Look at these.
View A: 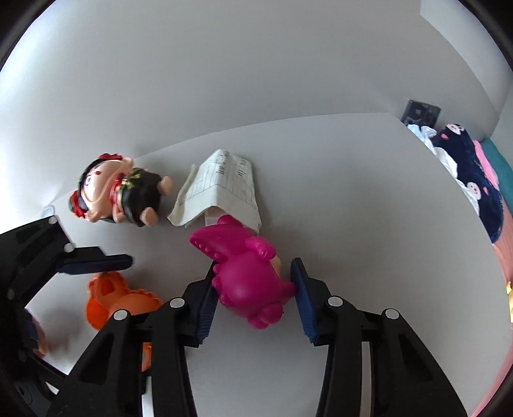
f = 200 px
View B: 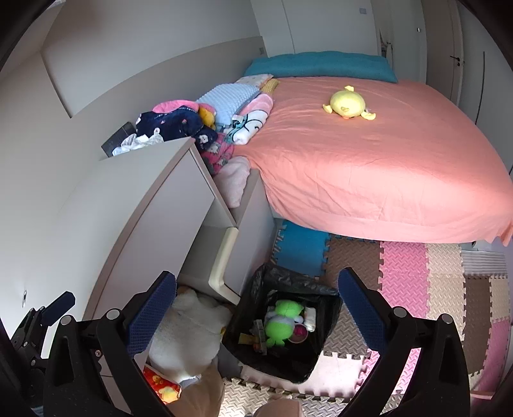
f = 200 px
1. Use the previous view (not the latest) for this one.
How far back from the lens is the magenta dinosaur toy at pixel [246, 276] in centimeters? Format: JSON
{"answer_cm": 8.8}
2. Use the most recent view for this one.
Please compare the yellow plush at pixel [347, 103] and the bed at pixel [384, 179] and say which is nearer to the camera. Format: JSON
{"answer": "bed"}
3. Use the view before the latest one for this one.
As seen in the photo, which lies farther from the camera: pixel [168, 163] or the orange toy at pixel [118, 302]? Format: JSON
{"answer": "pixel [168, 163]"}
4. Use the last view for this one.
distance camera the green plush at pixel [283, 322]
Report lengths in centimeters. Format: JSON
{"answer_cm": 65.8}
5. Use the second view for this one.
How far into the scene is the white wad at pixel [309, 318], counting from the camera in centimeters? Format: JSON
{"answer_cm": 67.4}
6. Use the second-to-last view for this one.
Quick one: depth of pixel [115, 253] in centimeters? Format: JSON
{"answer_cm": 13.1}
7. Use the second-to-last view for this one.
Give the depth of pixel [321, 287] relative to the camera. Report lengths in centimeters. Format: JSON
{"answer_cm": 9.0}
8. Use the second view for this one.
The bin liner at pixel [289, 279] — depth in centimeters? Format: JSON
{"answer_cm": 66.1}
